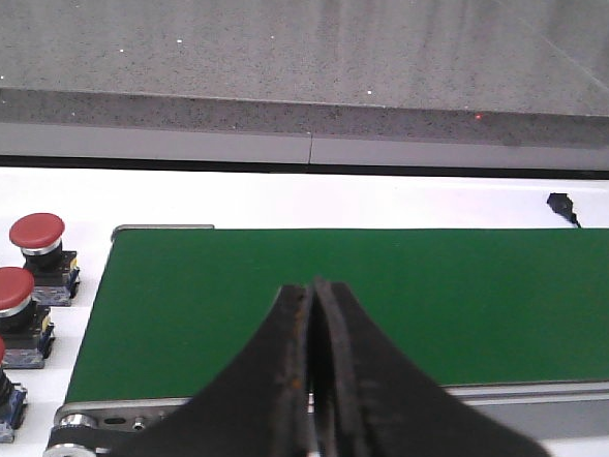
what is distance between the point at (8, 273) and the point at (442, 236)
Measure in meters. 0.330 m.
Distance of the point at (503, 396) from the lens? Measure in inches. 12.9 in.
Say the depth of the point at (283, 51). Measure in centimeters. 64.7 cm.
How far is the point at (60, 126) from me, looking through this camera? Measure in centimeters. 54.9 cm.
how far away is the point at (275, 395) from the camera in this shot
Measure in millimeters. 69 mm.
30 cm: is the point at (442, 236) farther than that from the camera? Yes.
